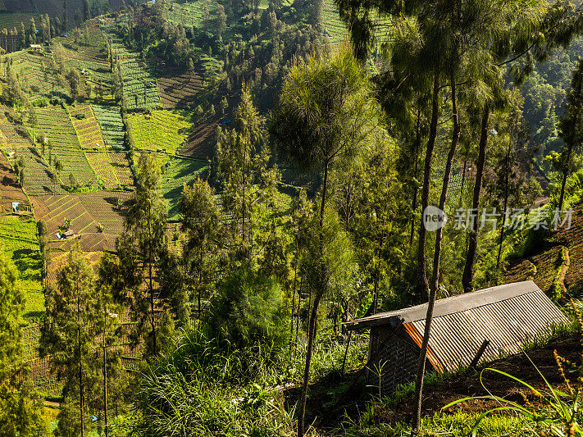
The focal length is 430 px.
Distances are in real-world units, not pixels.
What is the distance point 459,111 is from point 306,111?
16.5ft

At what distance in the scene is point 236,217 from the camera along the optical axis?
14897 mm

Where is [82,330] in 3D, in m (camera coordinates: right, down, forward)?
(-8.41, 4.52, 17.02)

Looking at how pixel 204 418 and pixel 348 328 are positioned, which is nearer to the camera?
pixel 204 418

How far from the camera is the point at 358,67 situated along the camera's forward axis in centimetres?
640

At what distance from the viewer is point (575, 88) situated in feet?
64.0

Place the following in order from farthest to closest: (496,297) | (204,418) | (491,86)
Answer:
1. (496,297)
2. (491,86)
3. (204,418)

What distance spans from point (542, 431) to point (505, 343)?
6.64 m

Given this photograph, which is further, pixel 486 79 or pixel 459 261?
pixel 459 261

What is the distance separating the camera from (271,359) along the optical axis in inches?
325

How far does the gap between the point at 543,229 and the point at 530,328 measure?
15.2 meters

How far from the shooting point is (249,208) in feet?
48.1

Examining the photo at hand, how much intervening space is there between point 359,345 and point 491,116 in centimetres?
727

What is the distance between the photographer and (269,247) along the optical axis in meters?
16.2

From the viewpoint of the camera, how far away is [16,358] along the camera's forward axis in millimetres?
14163

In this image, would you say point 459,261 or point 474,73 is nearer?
point 474,73

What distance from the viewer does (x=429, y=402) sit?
6523 mm

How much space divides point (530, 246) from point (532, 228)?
0.96 m

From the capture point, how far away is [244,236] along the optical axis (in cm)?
1473

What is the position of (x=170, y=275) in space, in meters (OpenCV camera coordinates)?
(-4.87, 2.28, 17.19)

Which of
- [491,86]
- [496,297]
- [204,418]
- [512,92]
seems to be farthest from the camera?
[512,92]

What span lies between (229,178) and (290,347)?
284 inches

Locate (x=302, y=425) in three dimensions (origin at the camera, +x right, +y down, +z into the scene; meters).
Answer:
(0.16, 2.95, 6.16)
